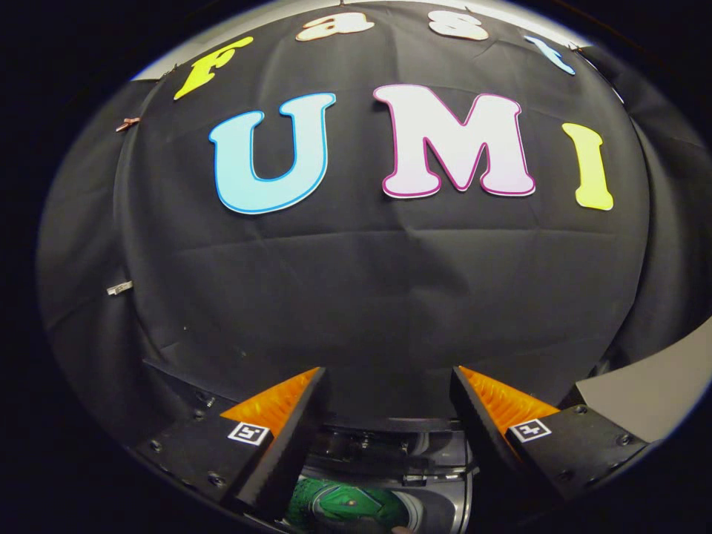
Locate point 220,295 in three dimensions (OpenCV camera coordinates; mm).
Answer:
(-359, 80, 564)

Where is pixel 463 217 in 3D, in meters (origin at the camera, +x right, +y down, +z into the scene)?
(0.216, -0.118, 0.451)

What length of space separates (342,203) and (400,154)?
6.46 inches

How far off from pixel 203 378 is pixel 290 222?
76.2 centimetres

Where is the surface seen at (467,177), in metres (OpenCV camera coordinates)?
(0.219, -0.213, 0.426)

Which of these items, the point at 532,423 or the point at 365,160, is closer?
the point at 532,423

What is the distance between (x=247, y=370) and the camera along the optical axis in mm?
633

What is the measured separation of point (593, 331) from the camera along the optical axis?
438 mm

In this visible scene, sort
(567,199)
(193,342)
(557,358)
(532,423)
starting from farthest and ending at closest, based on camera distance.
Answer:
(193,342), (557,358), (567,199), (532,423)

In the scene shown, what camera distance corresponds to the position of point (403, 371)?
56.1 cm

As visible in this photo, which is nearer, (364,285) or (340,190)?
(340,190)

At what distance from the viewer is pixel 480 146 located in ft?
1.32

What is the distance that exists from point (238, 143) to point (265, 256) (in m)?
0.32

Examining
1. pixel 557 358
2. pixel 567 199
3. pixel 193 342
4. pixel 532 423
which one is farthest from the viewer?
pixel 193 342

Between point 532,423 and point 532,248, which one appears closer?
point 532,423

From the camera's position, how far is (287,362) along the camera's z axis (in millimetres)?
597

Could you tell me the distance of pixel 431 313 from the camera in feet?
1.68

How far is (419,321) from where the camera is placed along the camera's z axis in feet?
1.71

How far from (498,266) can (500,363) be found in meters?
0.32

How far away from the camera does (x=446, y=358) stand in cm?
53.6

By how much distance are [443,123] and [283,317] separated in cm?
61.7

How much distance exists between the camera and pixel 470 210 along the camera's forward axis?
1.462 feet

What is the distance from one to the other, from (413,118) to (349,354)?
2.084 ft
